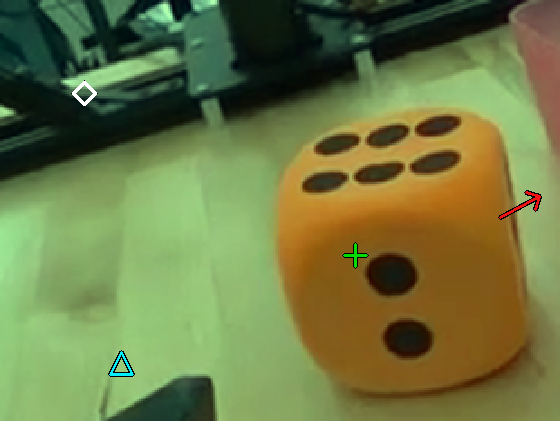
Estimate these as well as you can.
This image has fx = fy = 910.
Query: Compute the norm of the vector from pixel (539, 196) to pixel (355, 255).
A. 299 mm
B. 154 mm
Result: B.
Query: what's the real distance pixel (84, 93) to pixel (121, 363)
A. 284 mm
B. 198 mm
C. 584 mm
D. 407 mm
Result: A.
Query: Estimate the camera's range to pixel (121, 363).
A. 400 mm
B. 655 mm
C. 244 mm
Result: A.
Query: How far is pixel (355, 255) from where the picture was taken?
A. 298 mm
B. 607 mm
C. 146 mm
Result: A.
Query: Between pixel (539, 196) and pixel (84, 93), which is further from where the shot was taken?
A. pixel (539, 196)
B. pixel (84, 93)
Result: B.
